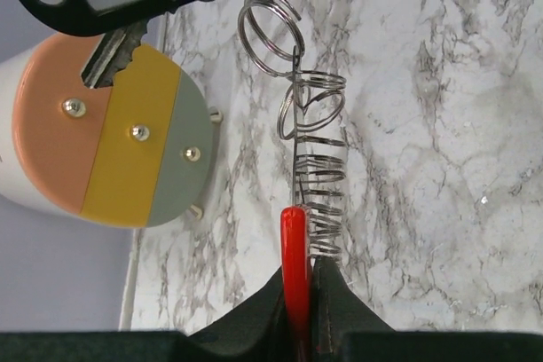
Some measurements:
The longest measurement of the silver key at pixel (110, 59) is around 1.9 cm.
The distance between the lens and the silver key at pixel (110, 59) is 9.4 cm.
